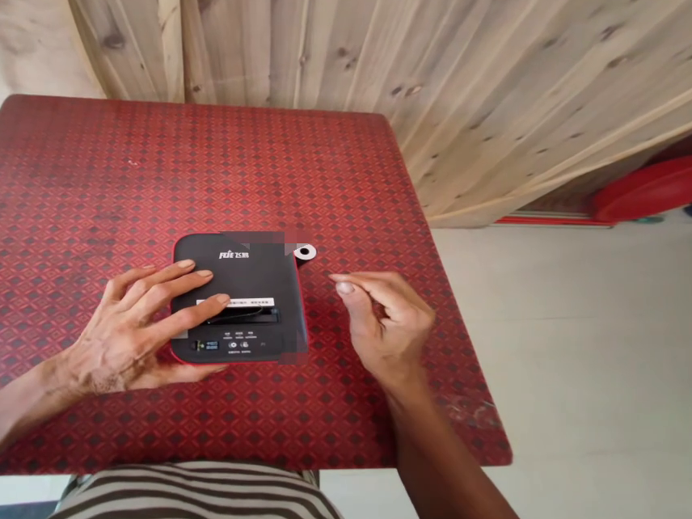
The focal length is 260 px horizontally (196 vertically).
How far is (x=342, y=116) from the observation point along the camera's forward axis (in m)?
0.551

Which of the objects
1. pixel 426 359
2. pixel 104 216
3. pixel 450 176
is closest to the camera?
pixel 104 216

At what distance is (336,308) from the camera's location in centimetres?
26.6

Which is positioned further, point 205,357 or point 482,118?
point 482,118

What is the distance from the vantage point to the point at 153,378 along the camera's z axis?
0.170m

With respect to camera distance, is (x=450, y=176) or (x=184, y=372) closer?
(x=184, y=372)

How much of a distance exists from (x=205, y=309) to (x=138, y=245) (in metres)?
0.202

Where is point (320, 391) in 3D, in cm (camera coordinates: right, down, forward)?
(-2.7, 20.1, 31.8)

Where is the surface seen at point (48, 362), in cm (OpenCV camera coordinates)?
(-22.7, 11.5, 13.3)

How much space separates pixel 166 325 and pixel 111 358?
54 millimetres

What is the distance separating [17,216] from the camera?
20.7 centimetres

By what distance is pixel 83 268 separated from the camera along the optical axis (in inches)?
9.11

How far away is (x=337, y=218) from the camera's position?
0.441 m

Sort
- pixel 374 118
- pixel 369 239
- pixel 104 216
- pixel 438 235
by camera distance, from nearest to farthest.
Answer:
pixel 104 216 → pixel 369 239 → pixel 374 118 → pixel 438 235

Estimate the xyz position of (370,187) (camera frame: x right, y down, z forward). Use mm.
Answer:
(35, -159, 500)

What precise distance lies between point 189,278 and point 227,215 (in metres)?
0.206

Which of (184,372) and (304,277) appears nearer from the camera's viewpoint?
(184,372)

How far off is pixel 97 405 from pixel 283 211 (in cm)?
40.1

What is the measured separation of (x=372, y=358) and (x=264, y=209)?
28.6cm

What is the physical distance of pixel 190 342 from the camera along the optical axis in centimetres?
18.5

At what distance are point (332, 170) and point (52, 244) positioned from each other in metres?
0.465

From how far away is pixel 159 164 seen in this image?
34.1 centimetres

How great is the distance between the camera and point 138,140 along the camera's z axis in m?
0.342
